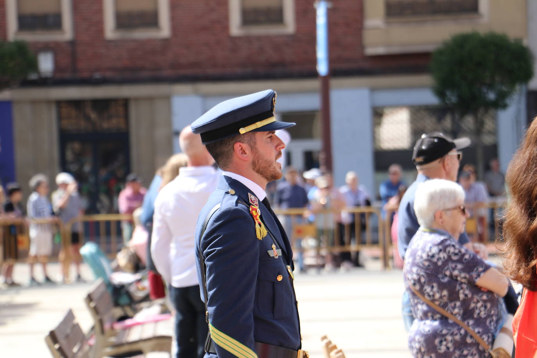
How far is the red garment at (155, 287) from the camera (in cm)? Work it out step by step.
Edges: (152, 270), (155, 300)
Real size ≈ 24.9 cm
Size in the image = √((155 − 152)² + (300 − 270)²) = 30 px
Focal length ≈ 1370 px
Depth = focal length × real size ÷ size in the image = 1370 × 24.9 ÷ 30 = 1137.1 cm
